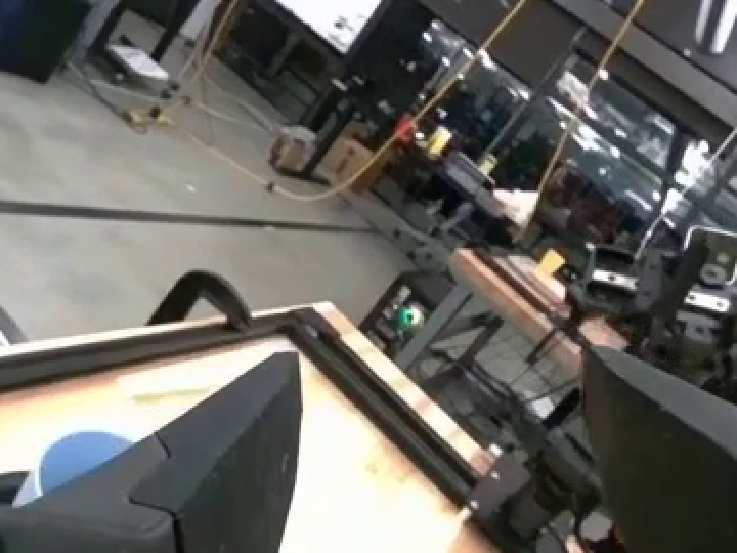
The point at (584, 19) sits 473 centimeters from the camera.
From the lens, the point at (367, 504) is about 68 centimeters away.
By my estimate, the point at (604, 209) is 476 centimeters from the camera.
